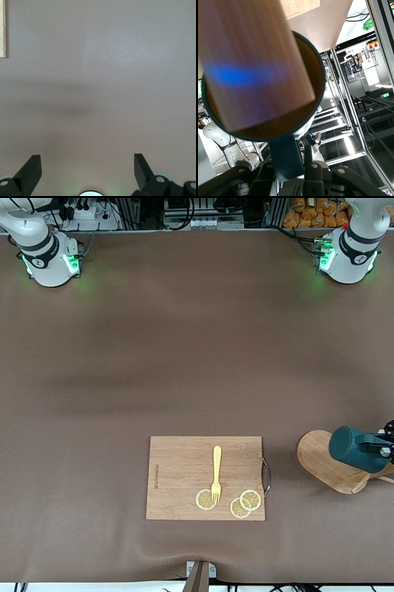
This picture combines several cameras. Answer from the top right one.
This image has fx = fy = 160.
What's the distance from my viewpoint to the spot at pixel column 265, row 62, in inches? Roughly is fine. 3 inches
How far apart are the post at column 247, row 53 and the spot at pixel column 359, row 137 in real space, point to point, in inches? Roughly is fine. 68 inches
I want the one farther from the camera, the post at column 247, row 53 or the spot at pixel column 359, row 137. The spot at pixel column 359, row 137
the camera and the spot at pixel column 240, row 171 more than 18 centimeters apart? No
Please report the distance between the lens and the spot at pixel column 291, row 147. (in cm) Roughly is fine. 10 centimeters
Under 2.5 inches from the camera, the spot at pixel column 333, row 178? No
